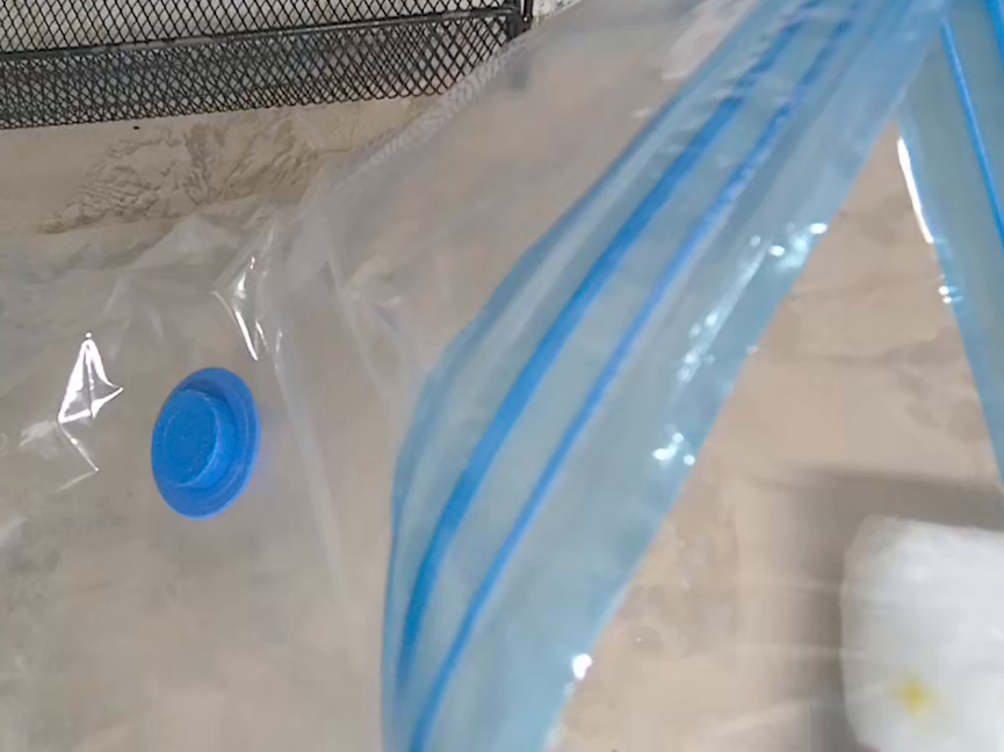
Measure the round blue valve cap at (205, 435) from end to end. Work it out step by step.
True size ≈ 6.5 cm
Endpoints: (205, 369), (205, 517)
Apparent size = 517 - 369 = 148 px
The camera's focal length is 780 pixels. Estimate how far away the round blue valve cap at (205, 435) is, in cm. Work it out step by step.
Distance = focal length × true size / apparent size = 780 × 6.5 / 148 = 34.3 cm
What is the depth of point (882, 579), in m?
0.30
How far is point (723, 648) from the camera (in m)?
0.31
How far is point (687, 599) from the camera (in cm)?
31.9
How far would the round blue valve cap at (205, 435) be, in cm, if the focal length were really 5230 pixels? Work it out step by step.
Distance = focal length × true size / apparent size = 5230 × 6.5 / 148 = 229.7 cm
